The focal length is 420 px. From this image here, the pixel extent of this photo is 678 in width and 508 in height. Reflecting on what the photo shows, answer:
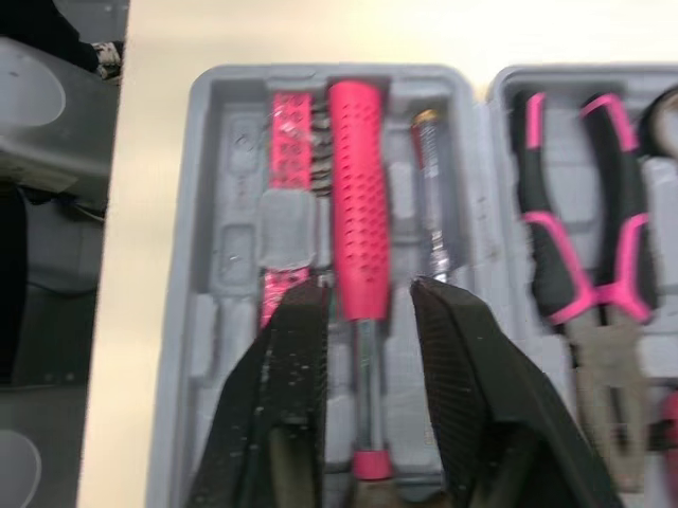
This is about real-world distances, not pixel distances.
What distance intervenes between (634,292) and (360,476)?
0.118 m

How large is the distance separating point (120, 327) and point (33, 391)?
0.435 feet

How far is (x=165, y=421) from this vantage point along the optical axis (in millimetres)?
138

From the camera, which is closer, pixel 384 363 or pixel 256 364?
pixel 256 364

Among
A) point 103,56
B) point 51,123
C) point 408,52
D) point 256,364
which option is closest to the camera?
point 256,364

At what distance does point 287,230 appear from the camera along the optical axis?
15.7cm

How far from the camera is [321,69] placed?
0.174 meters

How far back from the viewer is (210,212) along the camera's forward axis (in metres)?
0.170

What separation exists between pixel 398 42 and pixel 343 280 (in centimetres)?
13.0

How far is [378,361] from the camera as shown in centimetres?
15.0

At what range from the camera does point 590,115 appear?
17.7cm

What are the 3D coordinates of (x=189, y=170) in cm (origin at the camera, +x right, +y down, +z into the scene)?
(-5.9, -3.4, 16.2)

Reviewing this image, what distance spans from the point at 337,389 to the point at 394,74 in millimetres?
129

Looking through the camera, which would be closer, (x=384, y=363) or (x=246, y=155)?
(x=384, y=363)

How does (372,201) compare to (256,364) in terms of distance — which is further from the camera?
(372,201)

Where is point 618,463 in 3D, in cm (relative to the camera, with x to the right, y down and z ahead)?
(9.4, 6.9, 13.8)

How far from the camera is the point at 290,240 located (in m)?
0.156

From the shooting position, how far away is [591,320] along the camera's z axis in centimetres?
15.0

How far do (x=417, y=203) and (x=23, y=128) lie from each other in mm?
255

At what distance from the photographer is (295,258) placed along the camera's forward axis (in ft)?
0.506

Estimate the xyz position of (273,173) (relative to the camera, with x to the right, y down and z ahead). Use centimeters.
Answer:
(-2.6, -3.3, 16.4)

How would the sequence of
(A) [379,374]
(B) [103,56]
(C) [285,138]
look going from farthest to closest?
(B) [103,56] → (C) [285,138] → (A) [379,374]

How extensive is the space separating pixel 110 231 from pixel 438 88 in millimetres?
153
